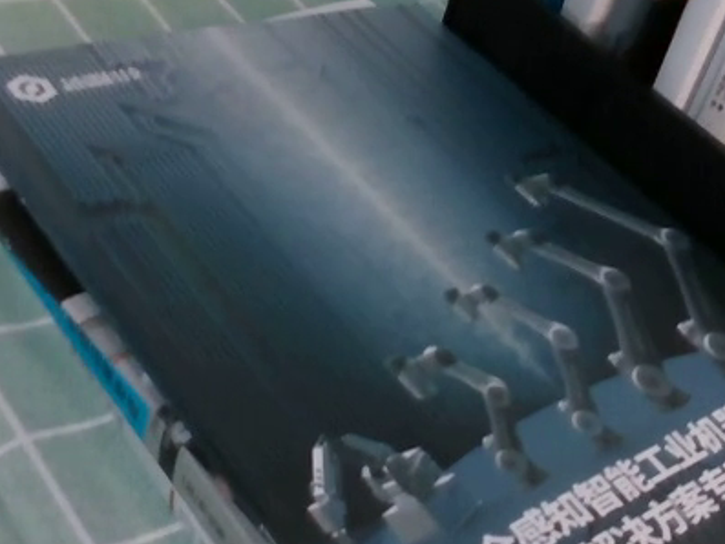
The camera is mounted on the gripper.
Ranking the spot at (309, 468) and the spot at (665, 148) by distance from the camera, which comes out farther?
spot at (665, 148)
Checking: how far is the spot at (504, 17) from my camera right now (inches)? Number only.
17.6
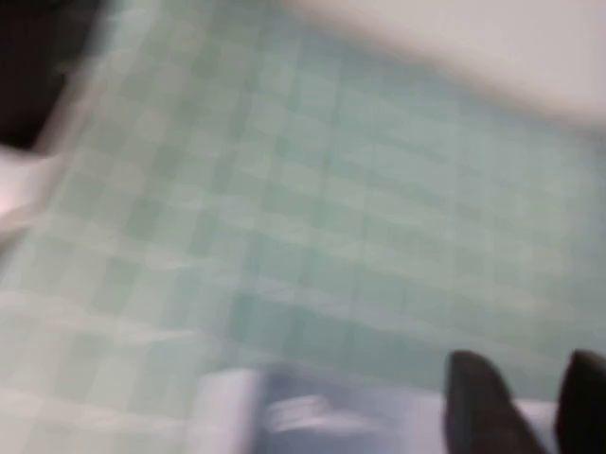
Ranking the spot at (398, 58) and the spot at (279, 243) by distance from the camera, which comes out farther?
spot at (398, 58)
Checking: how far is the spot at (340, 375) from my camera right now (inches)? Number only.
12.0
